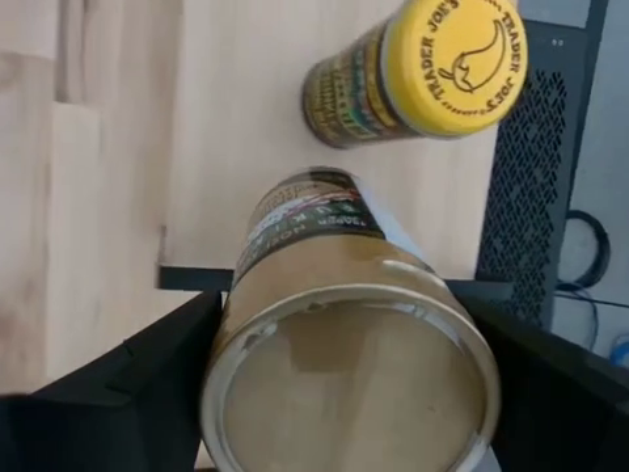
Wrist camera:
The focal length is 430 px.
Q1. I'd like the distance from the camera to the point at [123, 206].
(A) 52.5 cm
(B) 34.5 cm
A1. B

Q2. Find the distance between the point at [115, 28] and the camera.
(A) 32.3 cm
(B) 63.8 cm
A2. A

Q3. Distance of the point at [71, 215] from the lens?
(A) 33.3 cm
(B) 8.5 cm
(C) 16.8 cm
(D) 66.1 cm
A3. A

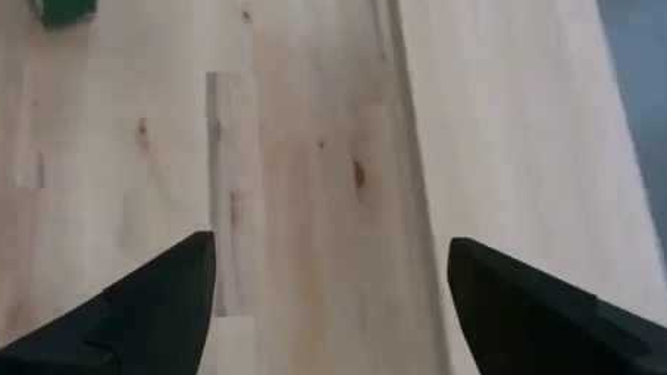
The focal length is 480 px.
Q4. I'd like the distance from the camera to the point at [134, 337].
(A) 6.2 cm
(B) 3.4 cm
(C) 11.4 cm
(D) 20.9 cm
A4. A

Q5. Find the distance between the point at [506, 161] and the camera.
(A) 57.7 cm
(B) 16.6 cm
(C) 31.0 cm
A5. C

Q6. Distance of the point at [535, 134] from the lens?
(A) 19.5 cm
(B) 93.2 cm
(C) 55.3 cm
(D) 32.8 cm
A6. D

